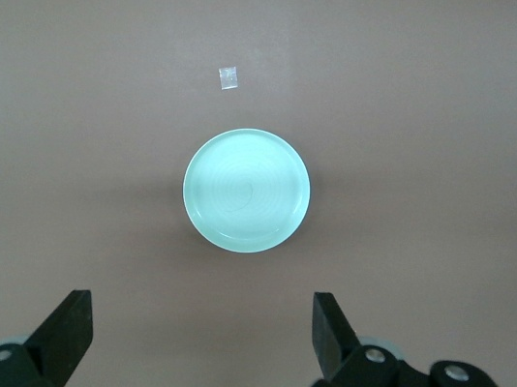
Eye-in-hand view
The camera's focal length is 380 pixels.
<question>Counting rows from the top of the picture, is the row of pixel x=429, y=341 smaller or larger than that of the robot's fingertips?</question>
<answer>larger</answer>
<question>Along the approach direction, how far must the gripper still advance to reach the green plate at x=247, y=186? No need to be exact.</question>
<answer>40cm</answer>
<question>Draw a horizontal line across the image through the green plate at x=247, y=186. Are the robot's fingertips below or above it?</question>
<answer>below</answer>
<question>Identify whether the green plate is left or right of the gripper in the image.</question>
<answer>right</answer>
